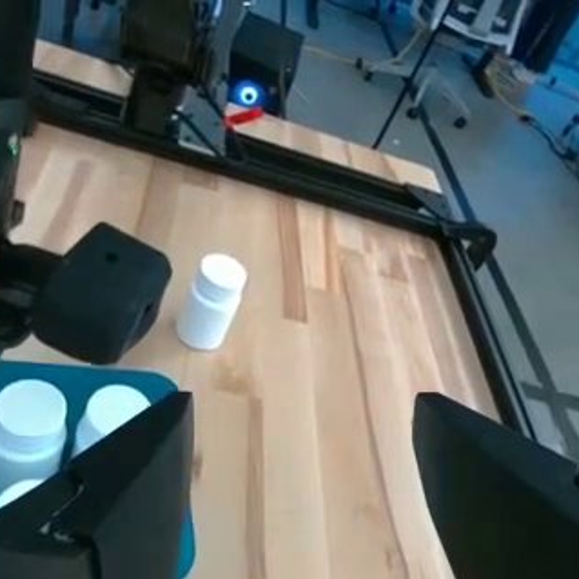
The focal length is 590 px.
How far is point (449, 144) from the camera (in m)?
3.36
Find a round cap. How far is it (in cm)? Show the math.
Position in the image: (222, 278)
Opposite edges: (198, 277), (245, 277)
Span in pixels = 245 − 198 = 47 px
True span ≈ 3.5 cm
Distance from the camera = focal length × true span / span in pixels = 590 × 3.5 / 47 = 43.9 cm
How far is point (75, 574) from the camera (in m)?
0.05
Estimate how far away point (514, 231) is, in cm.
284.7
